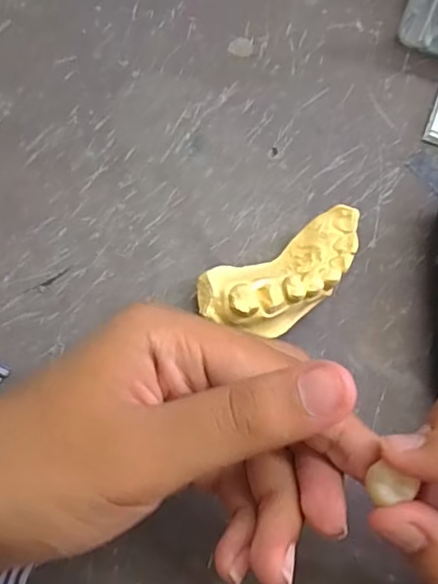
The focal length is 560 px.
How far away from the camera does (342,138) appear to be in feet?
0.82

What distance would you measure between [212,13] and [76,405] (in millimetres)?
203

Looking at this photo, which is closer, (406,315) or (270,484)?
(270,484)

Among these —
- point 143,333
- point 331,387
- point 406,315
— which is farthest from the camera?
point 406,315

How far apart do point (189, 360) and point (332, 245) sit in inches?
3.73

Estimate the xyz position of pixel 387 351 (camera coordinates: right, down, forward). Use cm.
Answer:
(6.9, 2.4, 23.2)

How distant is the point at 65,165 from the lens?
241 millimetres

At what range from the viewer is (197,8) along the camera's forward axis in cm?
26.0

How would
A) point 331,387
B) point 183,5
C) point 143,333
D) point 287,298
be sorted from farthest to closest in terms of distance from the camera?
1. point 183,5
2. point 287,298
3. point 143,333
4. point 331,387

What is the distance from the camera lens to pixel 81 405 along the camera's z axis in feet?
0.46

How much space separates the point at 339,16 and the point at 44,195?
163 mm

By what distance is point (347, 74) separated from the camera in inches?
10.13

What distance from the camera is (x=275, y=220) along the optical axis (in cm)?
24.1

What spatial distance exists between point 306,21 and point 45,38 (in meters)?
0.12

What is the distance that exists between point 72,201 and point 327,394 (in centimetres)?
15.4

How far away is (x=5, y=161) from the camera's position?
24.1 centimetres

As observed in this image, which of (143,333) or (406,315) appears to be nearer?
(143,333)

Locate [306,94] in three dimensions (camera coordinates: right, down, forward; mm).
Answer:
(40, -91, 254)

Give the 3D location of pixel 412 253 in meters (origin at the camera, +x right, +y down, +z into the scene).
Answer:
(0.083, -0.017, 0.241)

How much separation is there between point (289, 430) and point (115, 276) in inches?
4.90

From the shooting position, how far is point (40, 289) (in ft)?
0.75

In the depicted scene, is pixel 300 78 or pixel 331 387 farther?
pixel 300 78

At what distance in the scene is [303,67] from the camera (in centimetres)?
25.6
